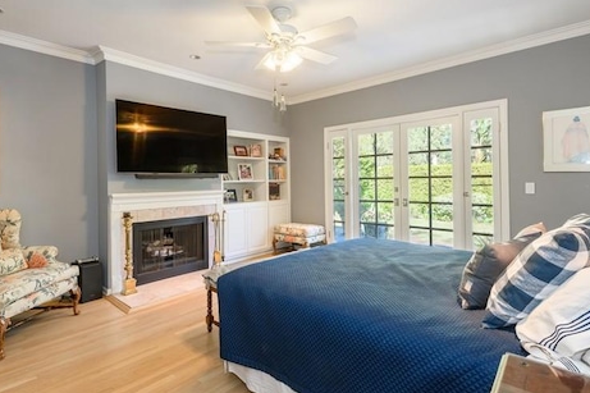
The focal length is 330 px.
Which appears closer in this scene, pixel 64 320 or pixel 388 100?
pixel 64 320

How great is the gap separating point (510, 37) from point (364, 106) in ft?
6.01

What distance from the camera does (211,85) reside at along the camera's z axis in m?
4.48

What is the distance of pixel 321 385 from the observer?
1.57 meters

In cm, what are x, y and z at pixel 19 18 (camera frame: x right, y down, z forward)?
(-236, -153, 269)

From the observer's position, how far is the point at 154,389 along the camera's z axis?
6.68 feet

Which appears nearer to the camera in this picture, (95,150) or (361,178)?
(95,150)

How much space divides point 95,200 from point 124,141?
765 millimetres

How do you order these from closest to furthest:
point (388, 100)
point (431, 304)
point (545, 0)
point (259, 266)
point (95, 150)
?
point (431, 304), point (259, 266), point (545, 0), point (95, 150), point (388, 100)

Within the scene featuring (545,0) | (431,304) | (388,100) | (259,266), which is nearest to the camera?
(431,304)

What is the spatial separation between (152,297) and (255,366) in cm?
201

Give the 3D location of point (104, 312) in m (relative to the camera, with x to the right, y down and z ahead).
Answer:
(-1.81, 1.09, 3.16)

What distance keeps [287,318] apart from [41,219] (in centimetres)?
301

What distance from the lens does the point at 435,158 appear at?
416 cm

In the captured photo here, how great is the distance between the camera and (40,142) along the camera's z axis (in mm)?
3261

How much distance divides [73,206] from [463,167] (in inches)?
173

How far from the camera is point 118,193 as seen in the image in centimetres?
360

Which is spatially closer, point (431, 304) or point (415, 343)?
point (415, 343)

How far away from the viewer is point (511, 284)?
1380mm

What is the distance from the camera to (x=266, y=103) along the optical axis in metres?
5.28

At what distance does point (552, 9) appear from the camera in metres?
2.83

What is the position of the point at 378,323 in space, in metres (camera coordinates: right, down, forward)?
(0.34, 0.52, 1.44)

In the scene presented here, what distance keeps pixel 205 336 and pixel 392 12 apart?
307 centimetres
